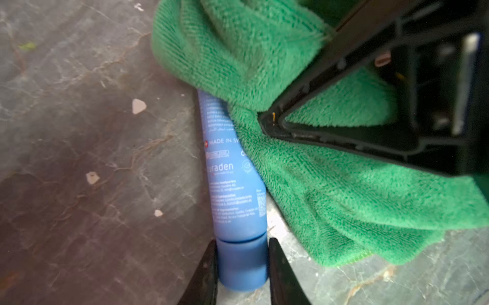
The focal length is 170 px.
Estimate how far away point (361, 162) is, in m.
0.084
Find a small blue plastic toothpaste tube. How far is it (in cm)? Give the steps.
Pixel: (232, 185)
Opposite edges: (209, 191), (264, 185)
Apparent size = sqrt((264 - 209)^2 + (191 - 185)^2) = 55 px
Real size ≈ 2.9 cm
Depth = focal length * real size / apparent size = 170 * 2.9 / 55 = 9.0 cm
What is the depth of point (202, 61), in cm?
7.6
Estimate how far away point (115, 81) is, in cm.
10.7
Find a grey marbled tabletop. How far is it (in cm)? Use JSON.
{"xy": [79, 132], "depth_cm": 10.4}
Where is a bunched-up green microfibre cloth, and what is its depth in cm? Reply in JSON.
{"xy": [330, 190], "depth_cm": 9.2}
